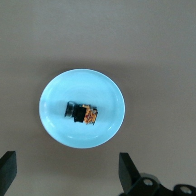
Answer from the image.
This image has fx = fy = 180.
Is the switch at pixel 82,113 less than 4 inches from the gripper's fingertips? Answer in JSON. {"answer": false}
